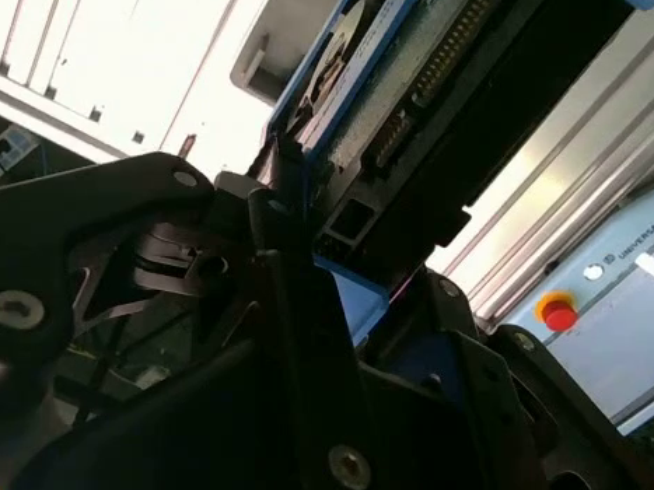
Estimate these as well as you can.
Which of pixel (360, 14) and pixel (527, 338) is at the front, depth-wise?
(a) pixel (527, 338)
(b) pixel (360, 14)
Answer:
(a)
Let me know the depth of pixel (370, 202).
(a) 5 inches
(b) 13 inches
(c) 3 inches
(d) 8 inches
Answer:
(a)
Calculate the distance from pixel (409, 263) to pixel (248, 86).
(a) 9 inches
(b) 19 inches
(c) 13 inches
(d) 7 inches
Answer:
(c)
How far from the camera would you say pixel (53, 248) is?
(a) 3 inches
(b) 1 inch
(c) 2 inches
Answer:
(a)
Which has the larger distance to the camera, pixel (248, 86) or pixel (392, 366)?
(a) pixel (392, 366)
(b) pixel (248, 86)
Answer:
(b)
